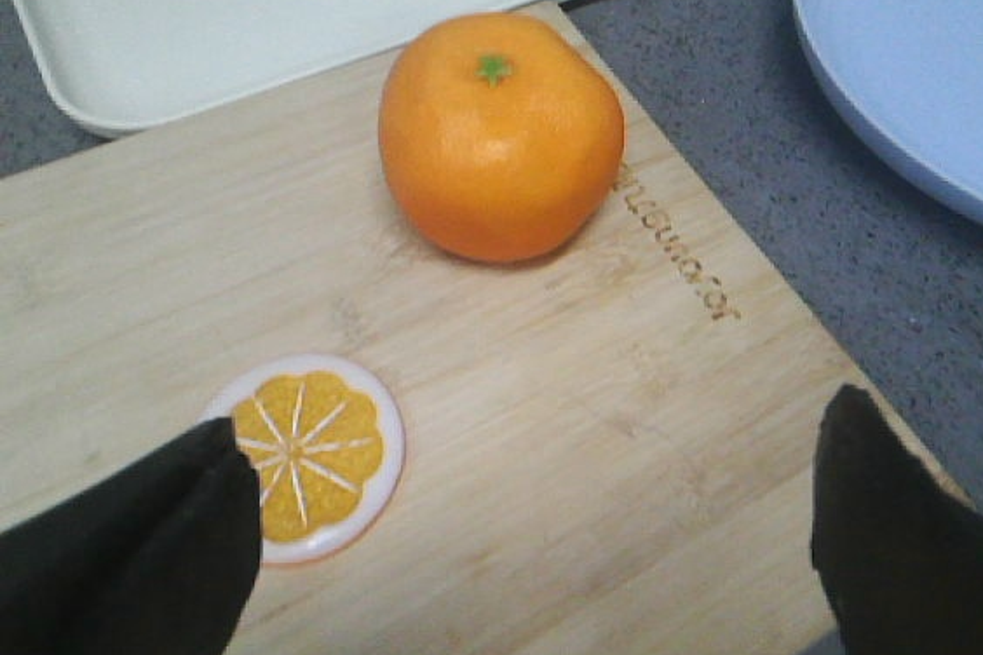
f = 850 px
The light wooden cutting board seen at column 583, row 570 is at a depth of 8.9 inches.
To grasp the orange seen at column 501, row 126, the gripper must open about 2.9 inches.
